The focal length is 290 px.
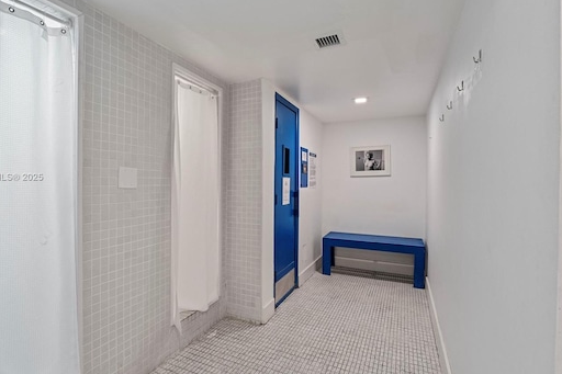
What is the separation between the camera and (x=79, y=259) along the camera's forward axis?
1.46 meters

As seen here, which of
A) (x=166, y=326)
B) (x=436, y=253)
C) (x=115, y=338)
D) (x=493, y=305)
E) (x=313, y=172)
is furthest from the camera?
(x=313, y=172)

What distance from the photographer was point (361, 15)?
169 centimetres

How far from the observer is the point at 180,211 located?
2.47 metres

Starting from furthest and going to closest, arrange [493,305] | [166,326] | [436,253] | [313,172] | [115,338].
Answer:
1. [313,172]
2. [436,253]
3. [166,326]
4. [115,338]
5. [493,305]

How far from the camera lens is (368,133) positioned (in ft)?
14.9

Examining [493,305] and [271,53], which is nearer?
[493,305]

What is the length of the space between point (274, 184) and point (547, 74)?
2415 millimetres

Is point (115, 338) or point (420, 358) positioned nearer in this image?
point (115, 338)

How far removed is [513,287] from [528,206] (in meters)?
0.27

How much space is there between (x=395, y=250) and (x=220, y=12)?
345 cm

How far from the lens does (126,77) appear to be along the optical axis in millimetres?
1727

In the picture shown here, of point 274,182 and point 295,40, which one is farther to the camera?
point 274,182

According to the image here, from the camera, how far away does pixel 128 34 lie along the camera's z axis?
68.0 inches

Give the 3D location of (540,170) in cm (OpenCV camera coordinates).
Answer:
(60, -4, 74)

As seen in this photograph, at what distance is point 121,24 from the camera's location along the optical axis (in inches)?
65.6

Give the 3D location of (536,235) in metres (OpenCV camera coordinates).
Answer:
(0.61, 0.11, 0.77)

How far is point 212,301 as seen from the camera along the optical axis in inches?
104

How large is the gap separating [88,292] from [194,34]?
5.60 feet

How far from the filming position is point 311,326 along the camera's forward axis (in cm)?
274

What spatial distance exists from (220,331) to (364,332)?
4.17 ft

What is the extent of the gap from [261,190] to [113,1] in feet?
5.81

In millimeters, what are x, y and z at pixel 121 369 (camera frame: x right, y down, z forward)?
(-995, 1125, 1732)
